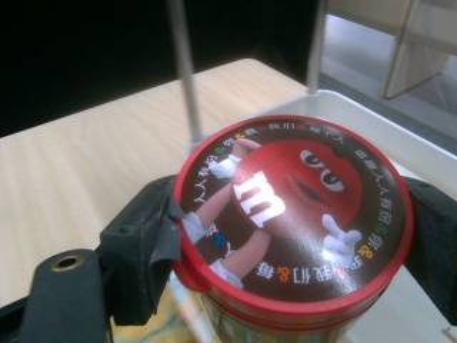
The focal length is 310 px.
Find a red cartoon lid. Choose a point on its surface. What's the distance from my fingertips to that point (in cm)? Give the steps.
Where the fingertips would meet: pixel (281, 189), depth: about 11.2 cm
Red cartoon lid: pixel (292, 195), depth: about 8.4 cm
Ahead = object depth - fingertip depth = 8.4 - 11.2 = -2.8 cm
Right of the fingertips: about 0.1 cm
Down from the fingertips: about 0.0 cm
Total distance = sqrt(ahead^2 + right^2 + down^2) = sqrt((-2.8)^2 + 0.1^2 + 0.0^2) = 2.8 cm
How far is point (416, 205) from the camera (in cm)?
8.4
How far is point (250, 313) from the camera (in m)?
0.071
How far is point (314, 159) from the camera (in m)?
0.092
